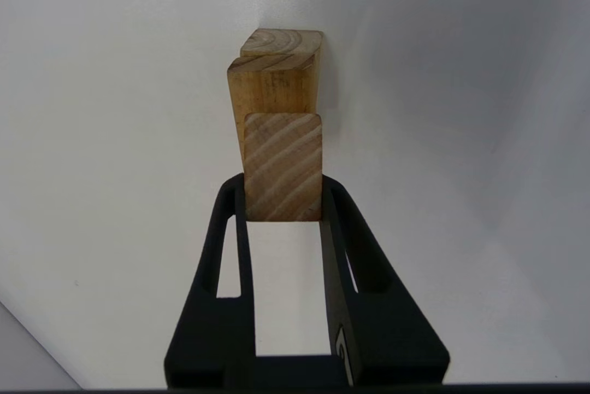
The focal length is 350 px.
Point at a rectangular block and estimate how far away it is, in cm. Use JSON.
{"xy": [282, 163], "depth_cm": 10.3}
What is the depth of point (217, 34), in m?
0.16
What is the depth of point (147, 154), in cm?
21.4
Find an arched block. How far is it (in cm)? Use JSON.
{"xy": [270, 82], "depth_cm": 11.8}
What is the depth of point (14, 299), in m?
0.43
